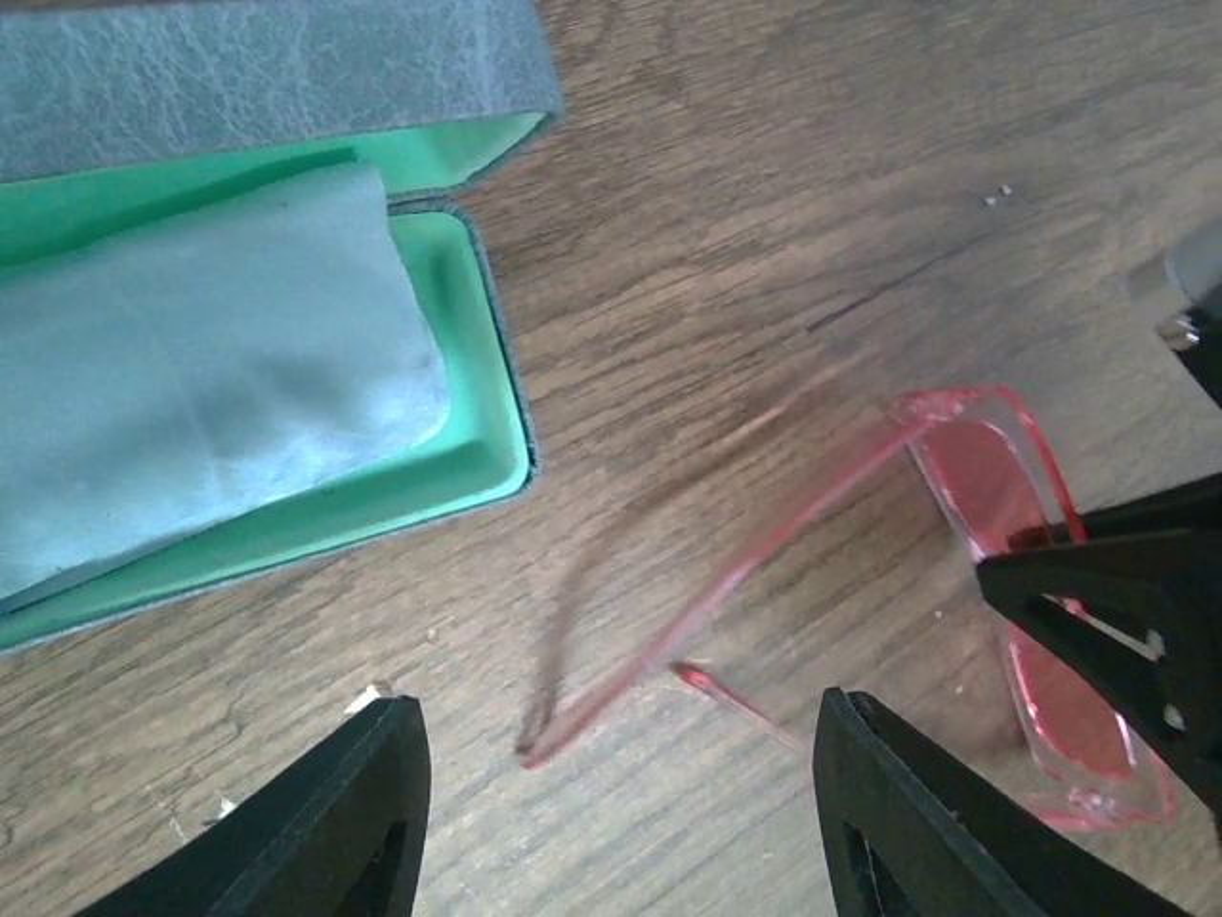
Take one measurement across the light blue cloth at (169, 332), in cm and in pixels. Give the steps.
True span ≈ 6.0 cm
Opposite edges: (136, 231), (231, 516)
Apparent span = √((231 - 136)² + (516 - 231)²) = 300 px
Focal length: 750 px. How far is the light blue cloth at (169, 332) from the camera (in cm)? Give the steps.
Distance from the camera = focal length · true span / apparent span = 750 · 6.0 / 300 = 15.0 cm
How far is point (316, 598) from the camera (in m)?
0.170
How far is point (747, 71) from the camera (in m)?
0.204
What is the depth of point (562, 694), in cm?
19.3
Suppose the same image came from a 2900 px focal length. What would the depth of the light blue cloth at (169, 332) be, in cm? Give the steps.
Distance from the camera = focal length · true span / apparent span = 2900 · 6.0 / 300 = 58.0 cm
